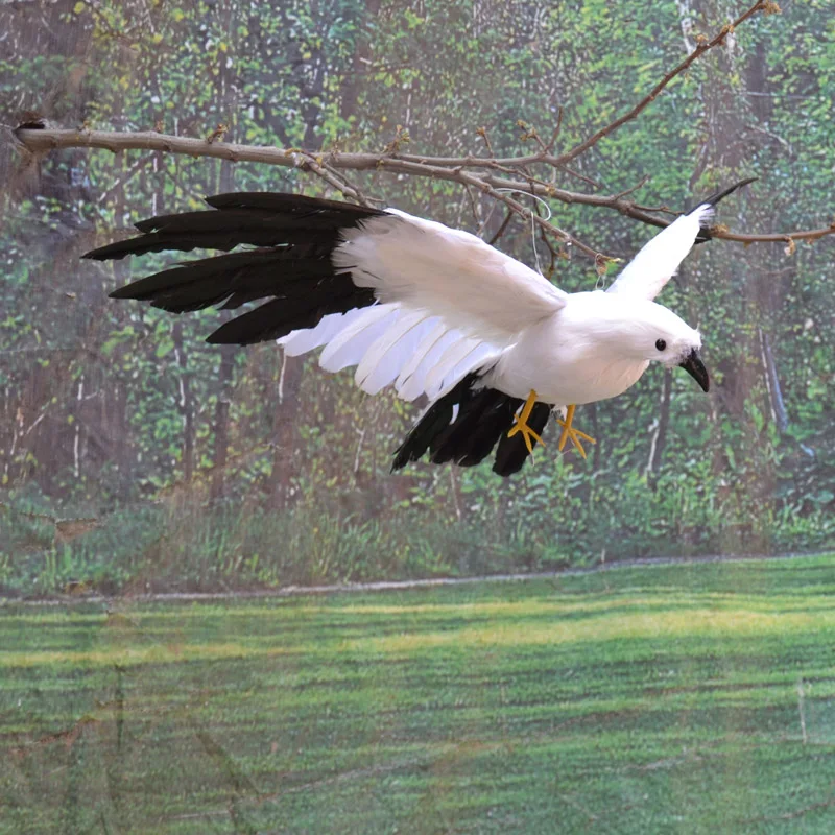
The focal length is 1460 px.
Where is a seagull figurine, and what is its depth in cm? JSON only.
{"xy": [424, 315], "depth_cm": 94.3}
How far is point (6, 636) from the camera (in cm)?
129.6
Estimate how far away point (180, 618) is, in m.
1.339
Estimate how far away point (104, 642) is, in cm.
131.6
